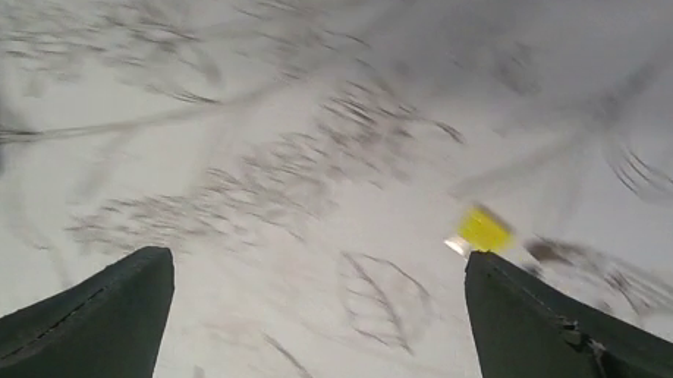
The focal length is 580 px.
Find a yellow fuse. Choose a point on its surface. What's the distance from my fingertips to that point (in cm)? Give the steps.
Where the fingertips would meet: pixel (305, 263), depth ≈ 14.9 cm
Yellow fuse: pixel (480, 233), depth ≈ 22.6 cm
Forward = object depth - fingertip depth = 22.6 - 14.9 = 7.7 cm
Right of the fingertips ≈ 6.6 cm
Down from the fingertips ≈ -0.2 cm
Total distance = sqrt(forward^2 + right^2 + down^2) = sqrt(7.7^2 + 6.6^2 + (-0.2)^2) = 10.1 cm
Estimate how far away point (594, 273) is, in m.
0.223
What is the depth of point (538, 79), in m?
0.209
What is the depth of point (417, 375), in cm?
24.4
